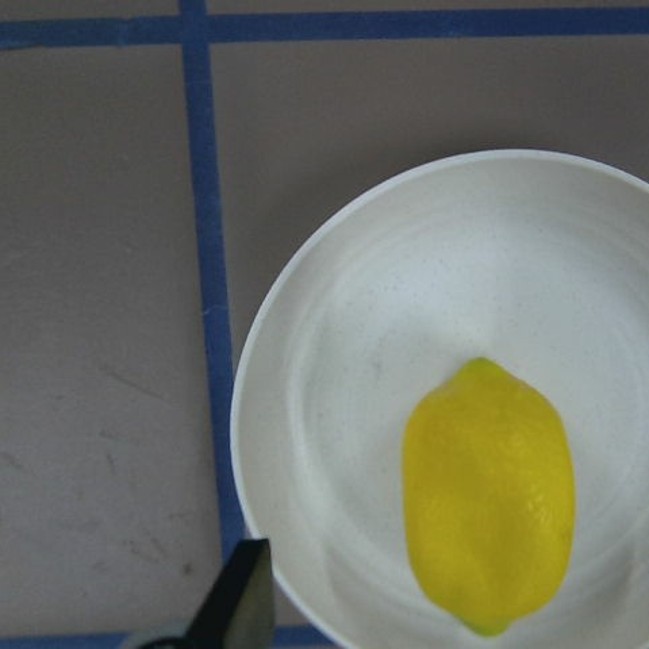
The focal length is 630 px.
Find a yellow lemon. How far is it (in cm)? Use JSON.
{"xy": [488, 483], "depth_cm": 20.2}
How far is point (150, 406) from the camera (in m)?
0.24
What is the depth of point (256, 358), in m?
0.22
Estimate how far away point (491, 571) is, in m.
0.20
